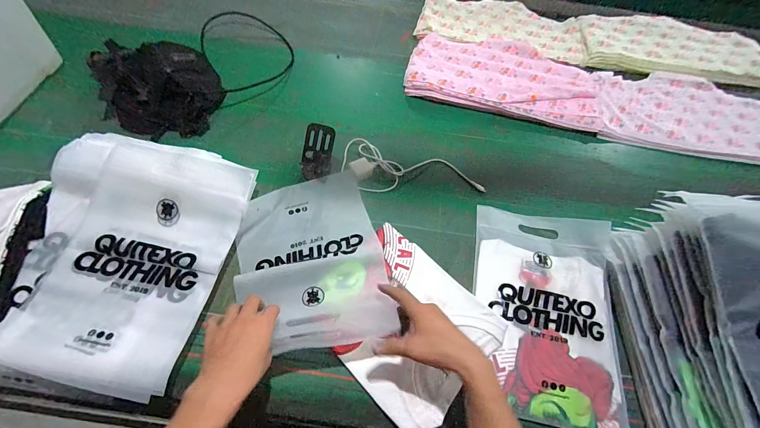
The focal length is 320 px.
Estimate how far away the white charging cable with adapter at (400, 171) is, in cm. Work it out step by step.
Edges: (343, 155), (486, 192)
Real span ~ 31.4 cm
Span in pixels = sqrt((486 - 343)**2 + (192 - 155)**2) = 148 px
Depth = focal length * real span / span in pixels = 320 * 31.4 / 148 = 67.9 cm
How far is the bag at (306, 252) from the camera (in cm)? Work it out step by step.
Edges: (288, 186), (330, 347)
Real span ~ 29.3 cm
Span in pixels = sqrt((330 - 288)**2 + (347 - 186)**2) = 166 px
Depth = focal length * real span / span in pixels = 320 * 29.3 / 166 = 56.5 cm
